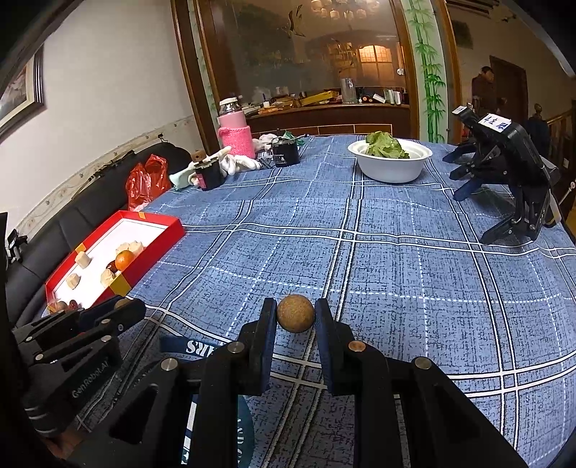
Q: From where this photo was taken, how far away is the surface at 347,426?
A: 0.098 m
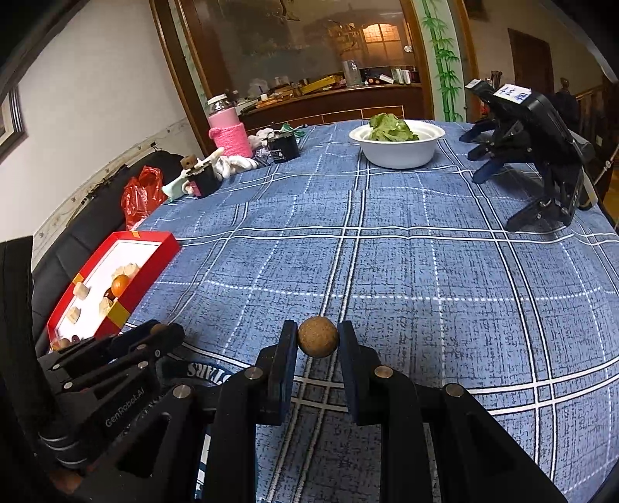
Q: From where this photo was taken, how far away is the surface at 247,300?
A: 0.201 m
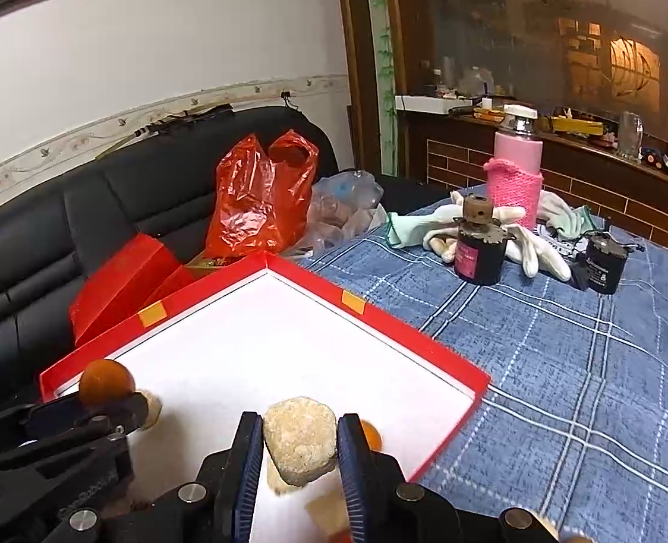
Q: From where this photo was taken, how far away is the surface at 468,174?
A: 1.255 m
